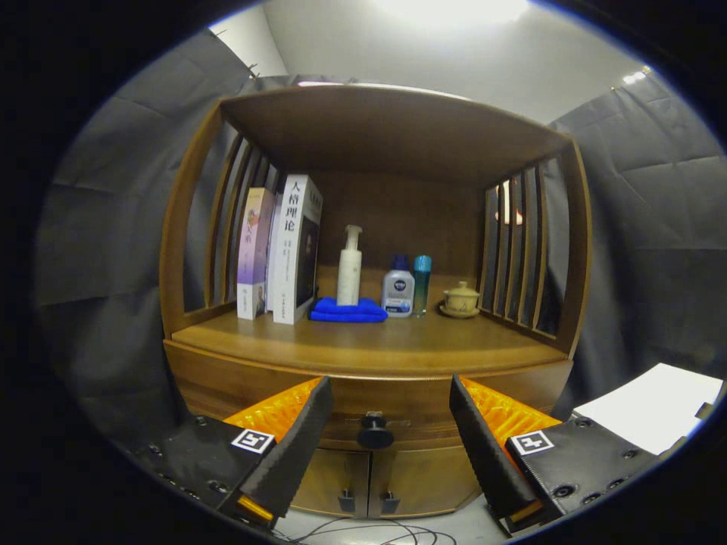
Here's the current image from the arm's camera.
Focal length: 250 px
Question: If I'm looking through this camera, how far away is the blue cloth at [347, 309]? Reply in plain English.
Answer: I'd estimate 42.4 centimeters.

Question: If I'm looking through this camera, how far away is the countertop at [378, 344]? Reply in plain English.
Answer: I'd estimate 31.4 centimeters.

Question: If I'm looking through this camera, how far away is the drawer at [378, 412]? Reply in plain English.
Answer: I'd estimate 22.5 centimeters.

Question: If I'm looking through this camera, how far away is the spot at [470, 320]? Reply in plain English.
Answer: I'd estimate 47.7 centimeters.

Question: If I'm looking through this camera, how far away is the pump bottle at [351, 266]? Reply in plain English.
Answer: I'd estimate 48.5 centimeters.

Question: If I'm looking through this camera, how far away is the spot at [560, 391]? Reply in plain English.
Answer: I'd estimate 21.9 centimeters.

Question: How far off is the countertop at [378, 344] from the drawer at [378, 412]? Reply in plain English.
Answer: I get 10.9 centimeters.

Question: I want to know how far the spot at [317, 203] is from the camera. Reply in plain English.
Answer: I'd say 48.9 centimeters.

